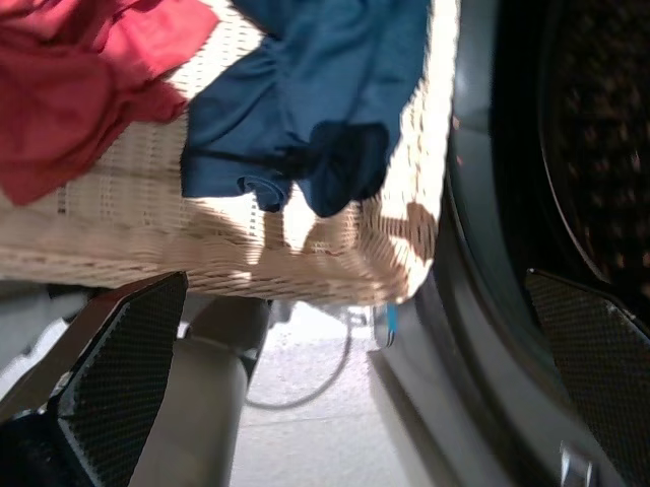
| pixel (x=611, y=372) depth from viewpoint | 7.6 cm |
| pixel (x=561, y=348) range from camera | 9.2 cm |
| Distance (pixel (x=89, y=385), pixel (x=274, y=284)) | 20.1 cm |
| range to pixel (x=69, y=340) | 6.9 cm |
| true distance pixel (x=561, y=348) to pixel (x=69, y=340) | 10.3 cm |
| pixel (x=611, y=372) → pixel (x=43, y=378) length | 10.0 cm |
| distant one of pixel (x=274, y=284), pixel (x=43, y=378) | pixel (x=274, y=284) |
